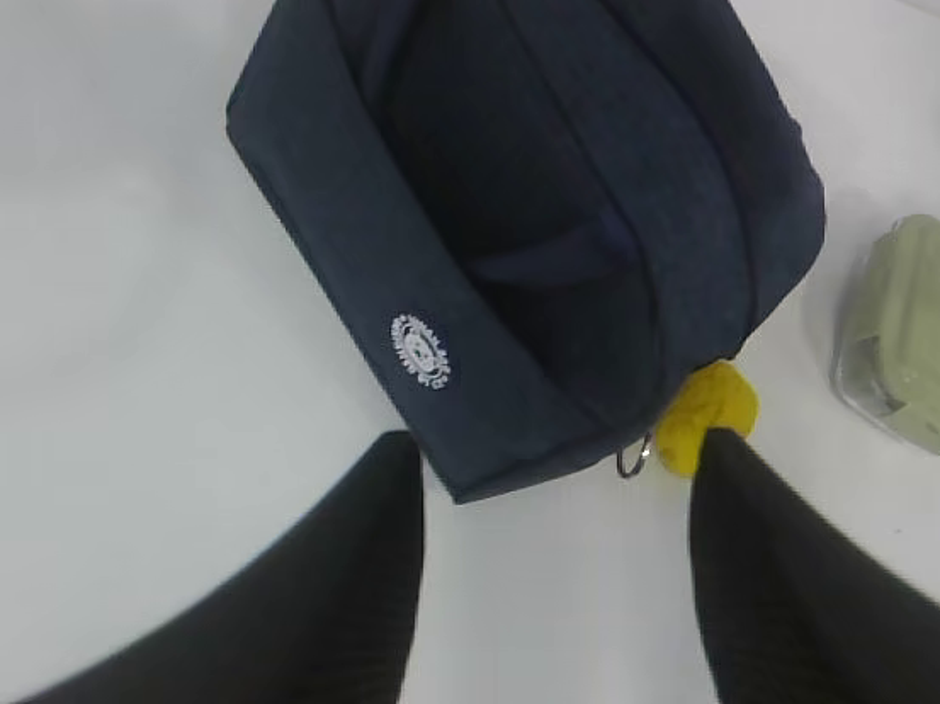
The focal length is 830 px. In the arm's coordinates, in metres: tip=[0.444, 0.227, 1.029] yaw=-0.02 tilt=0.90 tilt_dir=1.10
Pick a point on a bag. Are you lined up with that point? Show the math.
Bag: at (512, 124)
Going straight down, the gripper lands at: (229, 580)
Error right in the image ≈ 0.035 m
Error up in the image ≈ 0.126 m
Image right, in the arm's axes = (cos(yaw), sin(yaw)) = (cos(-0.02), sin(-0.02)) = (1.000, -0.020)
Image up, in the arm's axes = (-sin(yaw), cos(yaw)) = (0.020, 1.000)
Move = error right * image right + error up * image up = 0.035 * (1.000, -0.020) + 0.126 * (0.020, 1.000) = (0.038, 0.125) m
Target = tip + move = (0.444, 0.227) + (0.038, 0.125) = (0.482, 0.352) m
Length of the move = sqrt(0.038^2 + 0.125^2) = 0.131 m
Lined up (within 0.02 m)? 0.131 >= 0.02, so no
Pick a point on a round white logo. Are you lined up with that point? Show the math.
Round white logo: at (417, 346)
Going straight down, the gripper lands at: (229, 580)
Error right in the image ≈ 0.046 m
Error up in the image ≈ 0.086 m
Image right, in the arm's axes = (cos(yaw), sin(yaw)) = (cos(-0.02), sin(-0.02)) = (1.000, -0.020)
Image up, in the arm's axes = (-sin(yaw), cos(yaw)) = (0.020, 1.000)
Move = error right * image right + error up * image up = 0.046 * (1.000, -0.020) + 0.086 * (0.020, 1.000) = (0.048, 0.085) m
Target = tip + move = (0.444, 0.227) + (0.048, 0.085) = (0.492, 0.312) m
Length of the move = sqrt(0.048^2 + 0.085^2) = 0.098 m
Lined up (within 0.02 m)? 0.098 >= 0.02, so no
